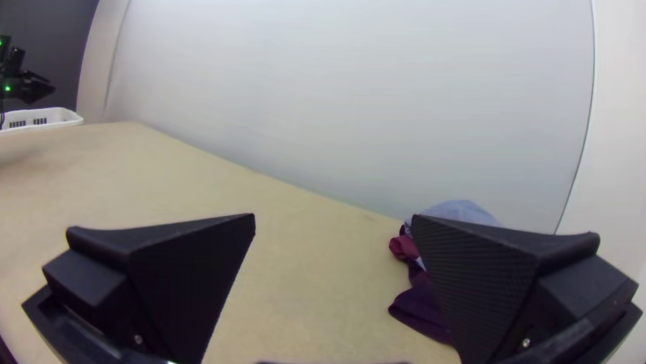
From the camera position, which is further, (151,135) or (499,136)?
(151,135)

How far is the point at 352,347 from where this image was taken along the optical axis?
8.31 inches

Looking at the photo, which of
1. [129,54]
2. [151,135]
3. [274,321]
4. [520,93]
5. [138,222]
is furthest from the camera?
[129,54]

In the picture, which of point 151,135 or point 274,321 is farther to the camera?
point 151,135

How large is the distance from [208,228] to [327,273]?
0.909 ft

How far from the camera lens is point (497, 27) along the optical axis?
0.443m

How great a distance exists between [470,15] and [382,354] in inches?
28.20

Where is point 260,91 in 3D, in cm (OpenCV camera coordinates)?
(-16.9, -23.8, 63.3)

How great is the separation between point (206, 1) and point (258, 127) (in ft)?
1.628

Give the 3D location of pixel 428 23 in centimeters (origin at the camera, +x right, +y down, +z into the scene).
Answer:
(25.9, -38.4, 49.3)

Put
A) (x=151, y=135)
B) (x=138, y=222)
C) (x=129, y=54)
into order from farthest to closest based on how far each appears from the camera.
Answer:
1. (x=129, y=54)
2. (x=151, y=135)
3. (x=138, y=222)

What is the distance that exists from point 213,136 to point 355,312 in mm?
634

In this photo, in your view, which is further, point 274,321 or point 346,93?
point 346,93

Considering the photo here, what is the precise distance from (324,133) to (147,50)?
800mm

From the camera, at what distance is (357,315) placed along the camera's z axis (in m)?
0.259

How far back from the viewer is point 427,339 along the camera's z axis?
228 mm

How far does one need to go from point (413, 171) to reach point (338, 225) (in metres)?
0.247

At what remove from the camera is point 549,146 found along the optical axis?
0.474 metres

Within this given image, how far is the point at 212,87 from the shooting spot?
0.667 m

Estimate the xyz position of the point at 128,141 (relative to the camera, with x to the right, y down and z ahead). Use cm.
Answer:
(-55.7, -9.8, 55.6)

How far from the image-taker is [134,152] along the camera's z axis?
50.3cm

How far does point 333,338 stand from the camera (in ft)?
0.719

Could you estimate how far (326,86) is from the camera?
0.590 metres
